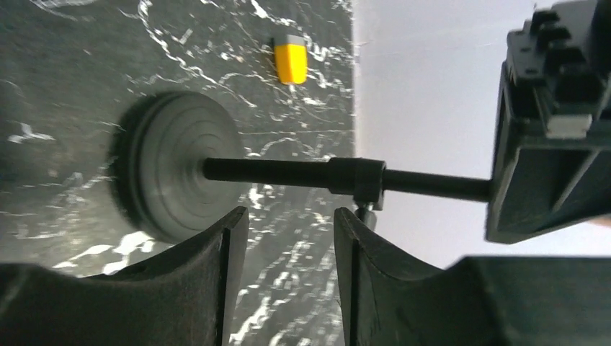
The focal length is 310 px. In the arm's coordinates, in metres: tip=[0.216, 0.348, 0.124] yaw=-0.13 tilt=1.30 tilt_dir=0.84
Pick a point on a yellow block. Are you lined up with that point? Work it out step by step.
Yellow block: at (289, 45)
Spot straight below the gripper: (147, 208)
Gap right in the image: about 0.161 m
Gap up in the image: about 0.167 m
Image right, in the arm's axes = (cos(yaw), sin(yaw)) = (cos(-0.13), sin(-0.13)) = (0.992, -0.130)
Image up, in the arm's axes = (-sin(yaw), cos(yaw)) = (0.130, 0.992)
Move = gap right * image right + gap up * image up = 0.161 * (0.992, -0.130) + 0.167 * (0.130, 0.992) = (0.181, 0.145) m
New position = tip + move = (0.216, 0.348) + (0.181, 0.145) = (0.397, 0.493) m
Distance to move = sqrt(0.181^2 + 0.145^2) = 0.232 m
Lined up (within 0.02 m)? 0.232 >= 0.02, so no
